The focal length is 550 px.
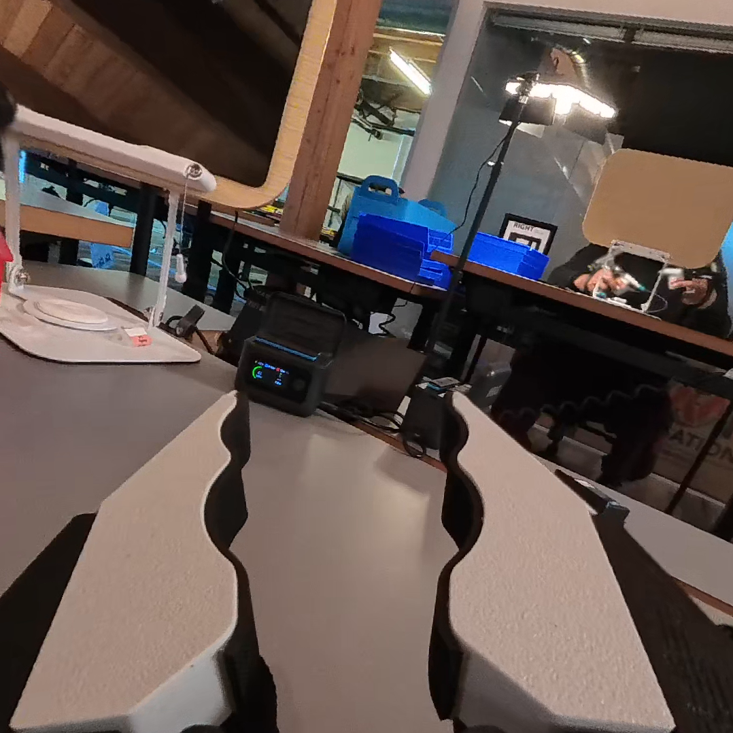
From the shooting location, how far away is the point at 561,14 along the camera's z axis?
3737mm

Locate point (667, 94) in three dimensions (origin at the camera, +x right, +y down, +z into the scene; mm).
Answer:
(699, -610, 1416)

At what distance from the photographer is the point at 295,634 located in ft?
0.706

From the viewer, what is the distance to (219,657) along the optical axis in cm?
6.4

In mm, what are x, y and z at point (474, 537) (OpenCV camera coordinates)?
(18, 29, 87)

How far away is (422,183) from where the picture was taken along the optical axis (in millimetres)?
4167

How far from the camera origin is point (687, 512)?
2977mm

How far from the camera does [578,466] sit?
8.888 ft

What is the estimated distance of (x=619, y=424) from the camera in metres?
1.558

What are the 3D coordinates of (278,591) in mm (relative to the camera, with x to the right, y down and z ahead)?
(-41, 106, 239)

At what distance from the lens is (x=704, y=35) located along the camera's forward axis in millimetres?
3446

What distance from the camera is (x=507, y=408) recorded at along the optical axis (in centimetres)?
198.4
